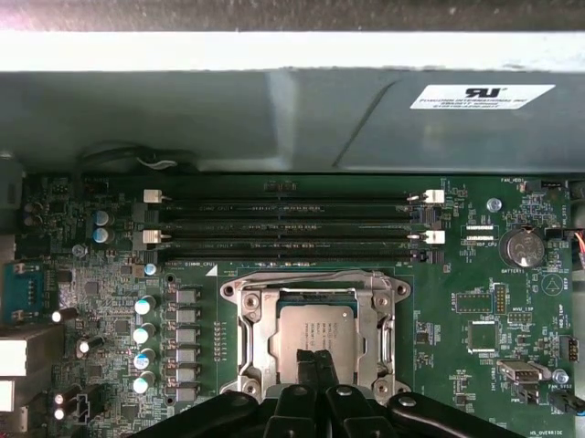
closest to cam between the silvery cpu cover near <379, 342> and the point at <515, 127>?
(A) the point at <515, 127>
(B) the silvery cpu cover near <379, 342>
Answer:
(A) the point at <515, 127>
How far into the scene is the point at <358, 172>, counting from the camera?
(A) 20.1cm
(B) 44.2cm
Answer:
(A) 20.1cm
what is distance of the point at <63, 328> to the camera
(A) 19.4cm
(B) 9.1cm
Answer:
(A) 19.4cm
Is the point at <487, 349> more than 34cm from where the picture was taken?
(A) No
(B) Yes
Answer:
(A) No
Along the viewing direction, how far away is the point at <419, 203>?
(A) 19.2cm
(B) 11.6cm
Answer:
(A) 19.2cm
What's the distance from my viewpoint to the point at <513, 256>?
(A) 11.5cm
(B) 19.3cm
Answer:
(B) 19.3cm
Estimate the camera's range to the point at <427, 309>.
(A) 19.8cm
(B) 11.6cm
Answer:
(A) 19.8cm
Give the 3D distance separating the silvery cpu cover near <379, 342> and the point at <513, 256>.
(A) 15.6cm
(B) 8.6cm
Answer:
(B) 8.6cm
